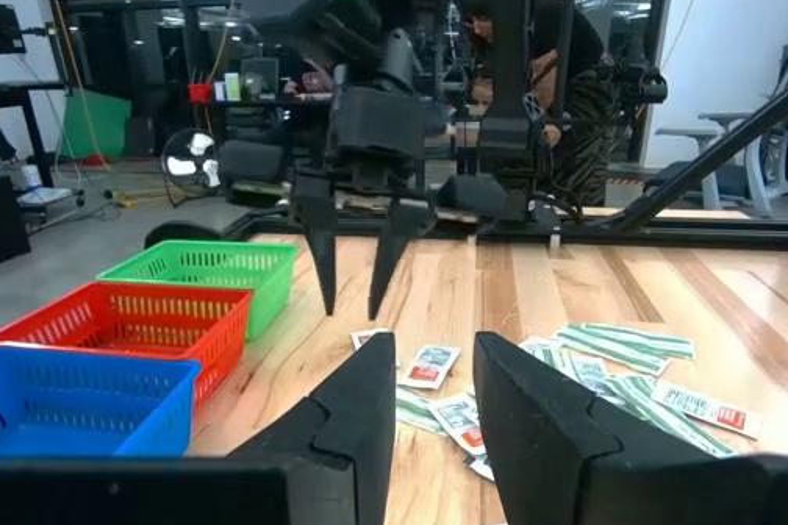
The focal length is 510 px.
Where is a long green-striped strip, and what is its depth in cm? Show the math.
Location: (580, 341)
Endpoints: (558, 333), (663, 369)
Size in pixels = √((663 − 558)² + (369 − 333)²) = 111 px
Physical size ≈ 8.6 cm
Depth = focal length × physical size / size in pixels = 510 × 8.6 / 111 = 39.5 cm
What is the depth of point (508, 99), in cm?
59.7
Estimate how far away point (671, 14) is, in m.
3.353
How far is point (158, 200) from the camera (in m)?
4.151
